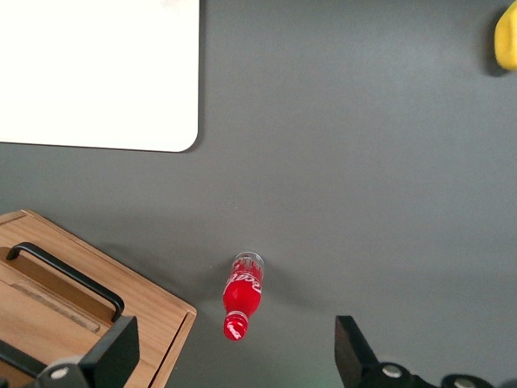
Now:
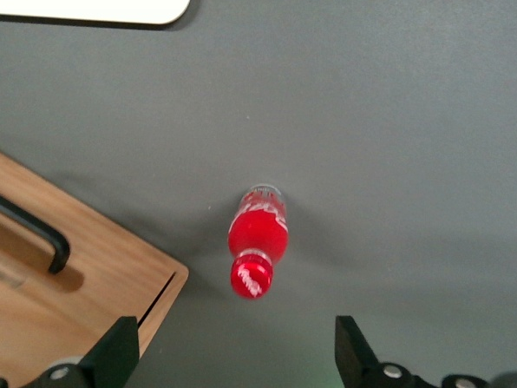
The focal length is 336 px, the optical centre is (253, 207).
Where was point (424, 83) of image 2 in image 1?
[354, 186]
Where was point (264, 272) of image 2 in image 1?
[242, 325]
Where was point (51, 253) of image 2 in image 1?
[113, 309]
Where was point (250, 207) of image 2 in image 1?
[236, 277]
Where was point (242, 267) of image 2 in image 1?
[229, 323]
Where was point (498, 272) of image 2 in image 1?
[416, 310]
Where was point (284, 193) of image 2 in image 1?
[263, 257]
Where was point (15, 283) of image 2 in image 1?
[93, 329]
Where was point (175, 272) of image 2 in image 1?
[187, 313]
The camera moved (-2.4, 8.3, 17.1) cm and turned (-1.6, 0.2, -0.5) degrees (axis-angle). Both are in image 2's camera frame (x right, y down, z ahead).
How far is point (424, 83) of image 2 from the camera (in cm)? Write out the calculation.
Match in image 1: (354, 186)
Lens distortion: small
Corrected for the turn = (354, 186) rotated by (1.6, -0.2, 0.5) degrees = (353, 177)
Parallax in y = 177 - 83 = 94 px
Pixels from centre = 177 - 207 = -30 px
Depth = (focal length * move down - pixels from centre * move ahead) / parallax = (336 * 8.3 - (-30) * 17.1) / 94 = (2788.8 - (-513)) / 94 = 3301.8 / 94 = 35.1 cm
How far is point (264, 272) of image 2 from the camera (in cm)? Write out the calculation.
Match in image 1: (242, 325)
Lens distortion: small
Corrected for the turn = (242, 325) rotated by (1.6, -0.2, 0.5) degrees = (240, 314)
Parallax in y = 314 - 272 = 42 px
Pixels from centre = 314 - 207 = 107 px
Depth = (focal length * move down - pixels from centre * move ahead) / parallax = (336 * 8.3 - 107 * 17.1) / 42 = (2788.8 - 1829.7) / 42 = 959.1 / 42 = 22.8 cm
